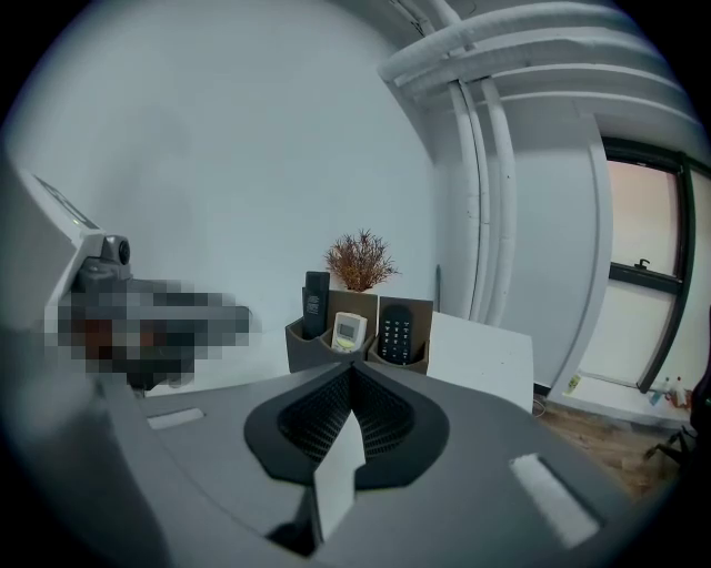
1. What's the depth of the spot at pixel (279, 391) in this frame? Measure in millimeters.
67 millimeters.
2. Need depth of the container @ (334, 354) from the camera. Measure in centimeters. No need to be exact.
25 centimeters.
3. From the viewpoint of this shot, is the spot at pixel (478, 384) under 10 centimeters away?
Nope.
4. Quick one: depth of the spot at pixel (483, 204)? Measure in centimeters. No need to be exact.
71 centimeters.
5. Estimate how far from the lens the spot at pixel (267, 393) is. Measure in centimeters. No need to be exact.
6 centimeters.
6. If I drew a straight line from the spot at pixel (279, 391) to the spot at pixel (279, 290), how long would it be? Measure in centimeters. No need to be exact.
48 centimeters.
